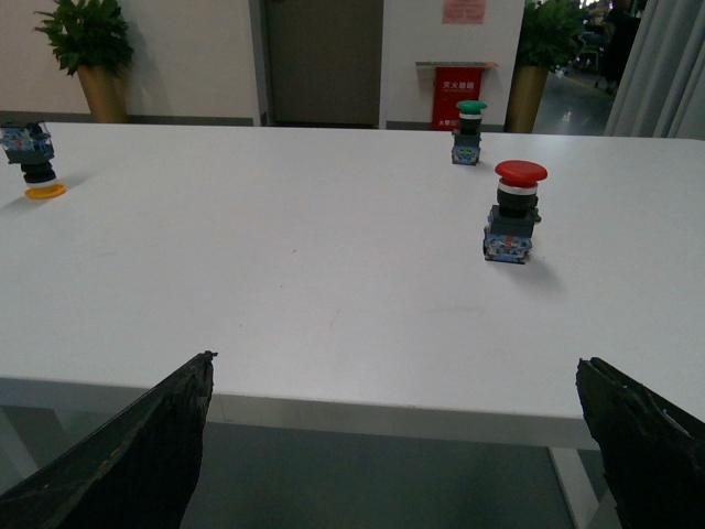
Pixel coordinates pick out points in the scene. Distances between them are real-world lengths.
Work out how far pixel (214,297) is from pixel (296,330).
0.076 metres.

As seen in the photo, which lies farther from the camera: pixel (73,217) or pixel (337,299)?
Pixel (73,217).

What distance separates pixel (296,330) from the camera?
0.291 metres.

